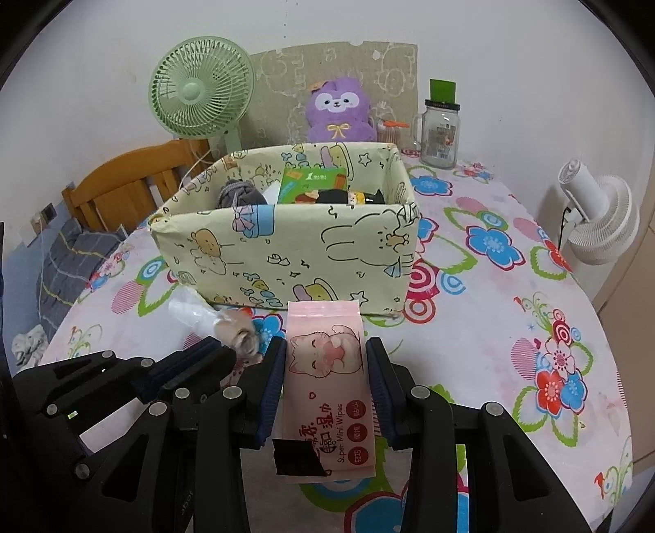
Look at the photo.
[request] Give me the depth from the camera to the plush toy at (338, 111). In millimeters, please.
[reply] 421 millimeters.
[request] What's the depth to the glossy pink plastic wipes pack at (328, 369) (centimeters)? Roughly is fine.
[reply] 11 centimeters.
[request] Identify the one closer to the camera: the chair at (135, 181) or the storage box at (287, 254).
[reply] The storage box.
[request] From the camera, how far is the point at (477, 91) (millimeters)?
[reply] 398 millimeters.
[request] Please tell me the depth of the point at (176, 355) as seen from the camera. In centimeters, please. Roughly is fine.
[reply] 12 centimeters.
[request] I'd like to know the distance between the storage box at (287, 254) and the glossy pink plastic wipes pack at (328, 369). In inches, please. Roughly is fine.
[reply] 3 inches.
